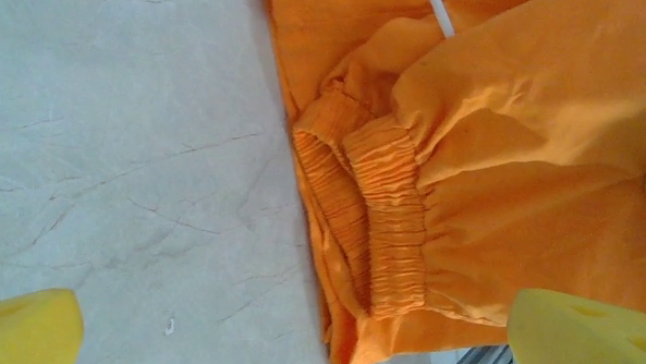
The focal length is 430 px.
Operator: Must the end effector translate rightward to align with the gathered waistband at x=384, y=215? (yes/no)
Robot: yes
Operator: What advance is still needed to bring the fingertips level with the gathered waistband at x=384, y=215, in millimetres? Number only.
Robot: 158
